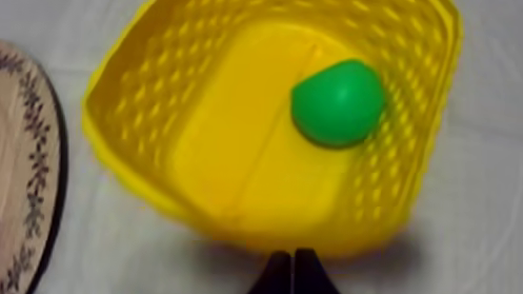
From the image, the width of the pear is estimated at seven centimetres.
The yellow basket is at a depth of twenty-three centimetres.
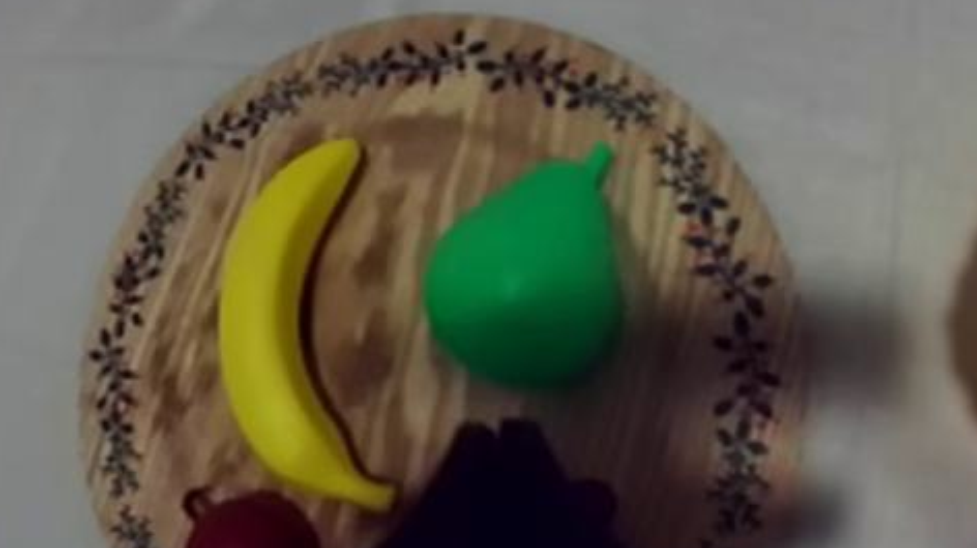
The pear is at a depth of twenty-six centimetres.
